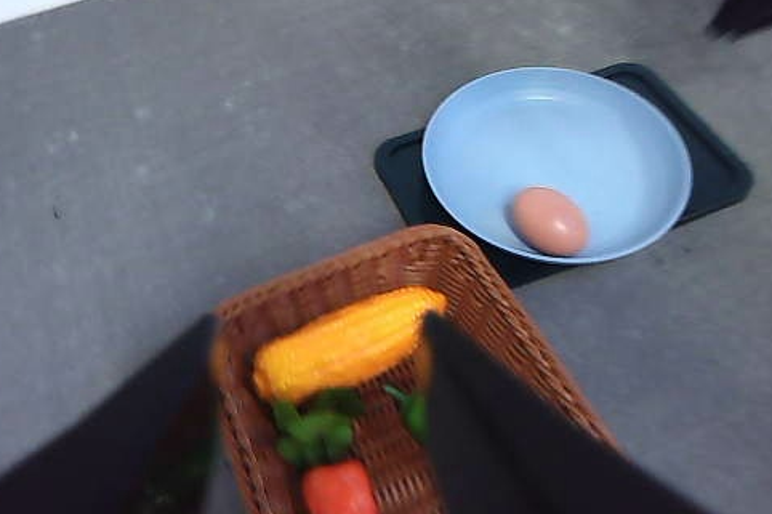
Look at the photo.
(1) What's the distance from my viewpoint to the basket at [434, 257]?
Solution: I'd say 19.9 inches.
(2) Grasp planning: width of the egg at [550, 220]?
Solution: Looks like 2.4 inches.
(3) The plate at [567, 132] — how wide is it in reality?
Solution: Probably around 8.0 inches.
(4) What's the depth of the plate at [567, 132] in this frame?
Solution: The camera is 24.9 inches from the plate at [567, 132].
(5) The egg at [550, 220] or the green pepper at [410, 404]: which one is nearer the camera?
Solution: The green pepper is in front.
